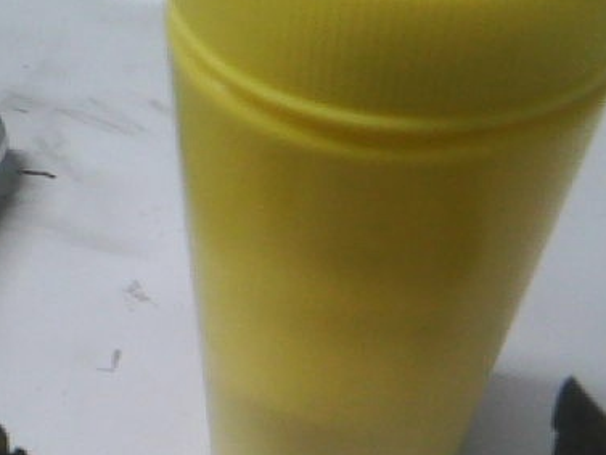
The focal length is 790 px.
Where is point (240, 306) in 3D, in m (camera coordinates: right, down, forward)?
(-0.010, 0.013, 0.127)

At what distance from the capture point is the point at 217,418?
0.571 ft

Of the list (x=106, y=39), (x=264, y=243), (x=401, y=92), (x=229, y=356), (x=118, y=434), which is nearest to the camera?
(x=401, y=92)

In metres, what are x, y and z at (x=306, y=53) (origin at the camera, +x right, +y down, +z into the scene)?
(0.000, -0.019, 0.087)

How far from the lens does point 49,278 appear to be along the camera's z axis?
0.821 feet

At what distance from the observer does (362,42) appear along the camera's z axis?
0.085 m

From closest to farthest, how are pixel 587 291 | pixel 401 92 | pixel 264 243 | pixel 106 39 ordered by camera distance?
pixel 401 92 < pixel 264 243 < pixel 587 291 < pixel 106 39

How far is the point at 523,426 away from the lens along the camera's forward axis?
0.222 meters

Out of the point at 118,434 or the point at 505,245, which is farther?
the point at 118,434

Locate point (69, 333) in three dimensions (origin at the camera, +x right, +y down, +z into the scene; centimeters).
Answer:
(-7.0, 3.2, 23.6)

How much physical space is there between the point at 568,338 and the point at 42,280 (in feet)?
0.540

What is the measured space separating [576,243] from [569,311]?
0.098 feet

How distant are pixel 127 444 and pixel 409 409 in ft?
0.330

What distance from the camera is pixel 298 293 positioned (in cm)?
11.5

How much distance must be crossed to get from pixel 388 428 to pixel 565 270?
13.8cm

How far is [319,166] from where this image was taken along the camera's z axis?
0.097 metres

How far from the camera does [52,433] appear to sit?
21.3 cm

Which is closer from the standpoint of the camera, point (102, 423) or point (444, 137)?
point (444, 137)

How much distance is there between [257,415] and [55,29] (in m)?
0.248

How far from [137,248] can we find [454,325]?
15.9cm

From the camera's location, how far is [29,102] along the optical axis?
0.310 meters

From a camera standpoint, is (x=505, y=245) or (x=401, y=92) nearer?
(x=401, y=92)

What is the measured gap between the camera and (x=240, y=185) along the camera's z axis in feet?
0.343
